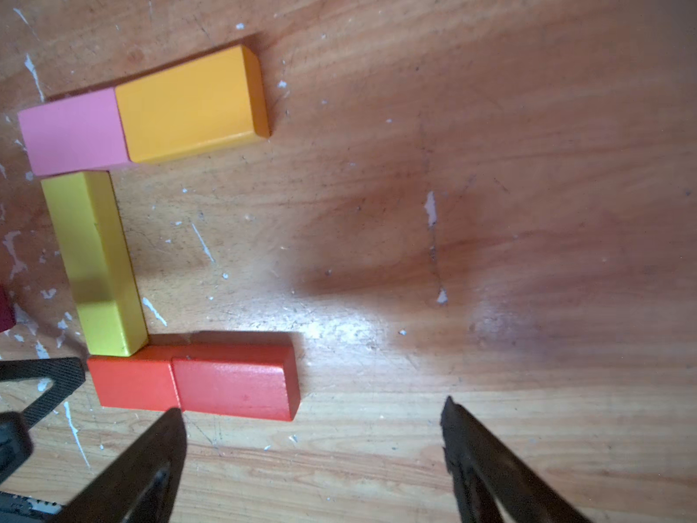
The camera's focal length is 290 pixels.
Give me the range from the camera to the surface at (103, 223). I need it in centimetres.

~13.8 cm

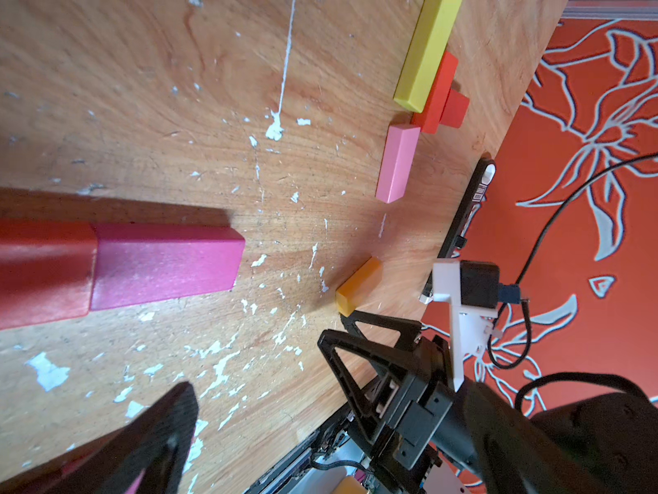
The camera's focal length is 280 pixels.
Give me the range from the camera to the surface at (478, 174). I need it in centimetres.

~46.4 cm

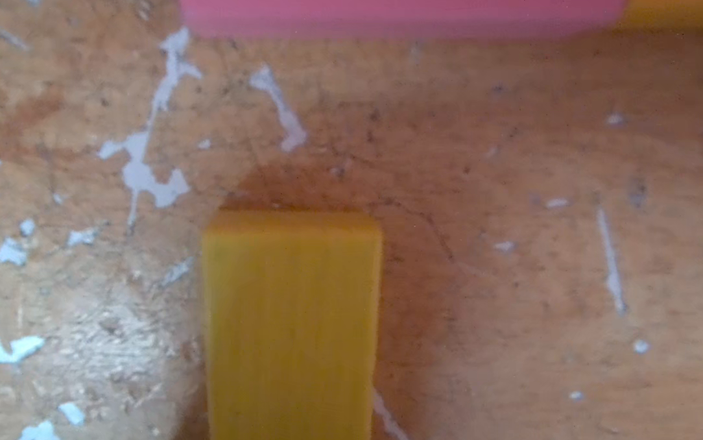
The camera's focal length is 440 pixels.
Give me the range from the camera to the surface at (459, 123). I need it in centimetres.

~8.7 cm

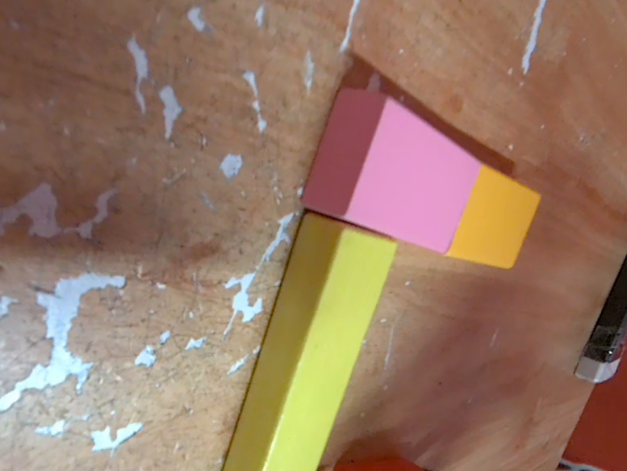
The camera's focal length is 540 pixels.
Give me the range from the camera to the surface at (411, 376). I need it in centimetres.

~23.7 cm

